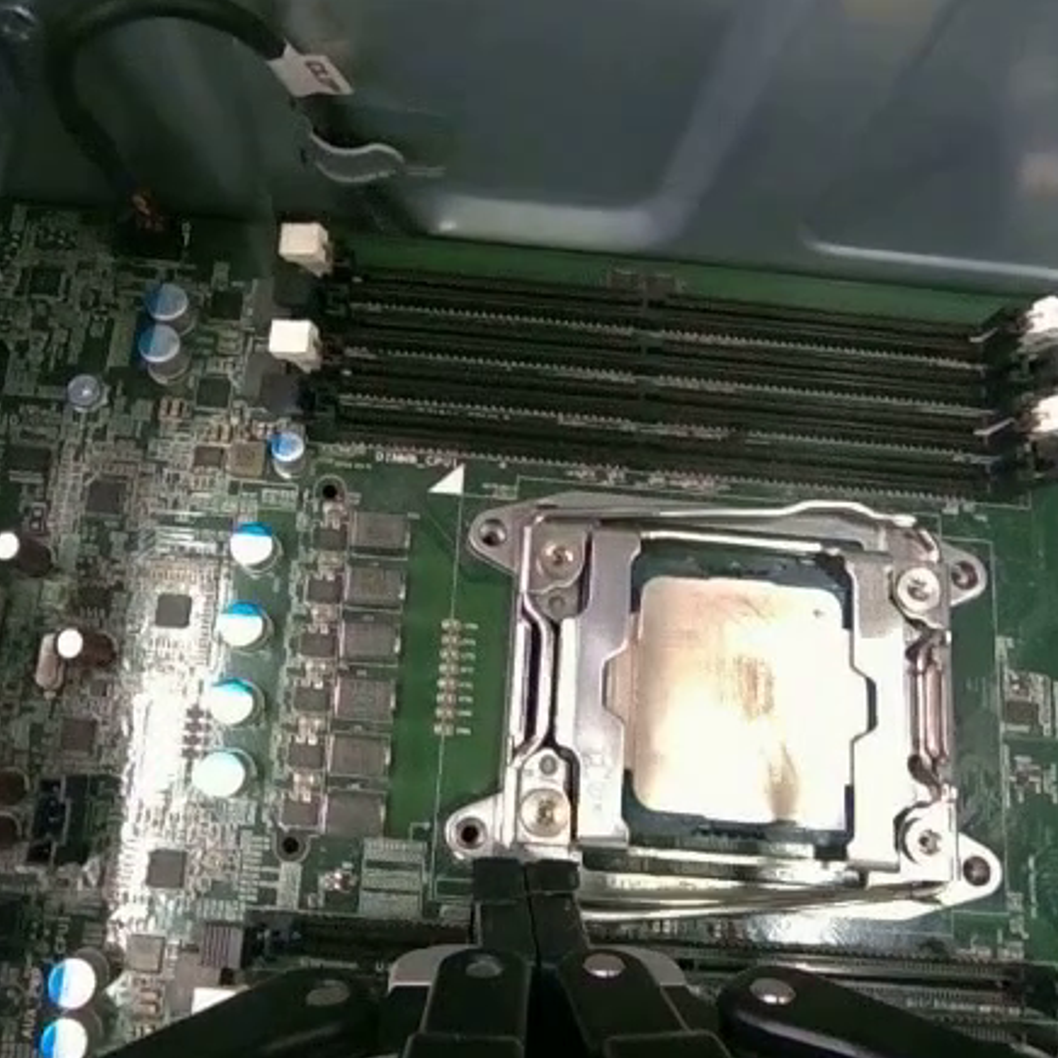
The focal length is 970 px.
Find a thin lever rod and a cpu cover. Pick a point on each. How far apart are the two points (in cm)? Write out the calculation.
Thin lever rod: at (734, 515), depth: about 18.6 cm
Cpu cover: at (576, 670), depth: about 17.7 cm
Difference across the image: about 4.3 cm
Depth difference = 18.6 - 17.7 = 0.9 cm
Straight-line distance = sqrt(difference across the image^2 + depth difference^2) = sqrt(4.3^2 + 0.9^2) = 4.4 cm
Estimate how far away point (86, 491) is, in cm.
18.5
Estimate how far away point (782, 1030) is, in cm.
10.3
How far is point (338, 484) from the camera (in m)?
0.188
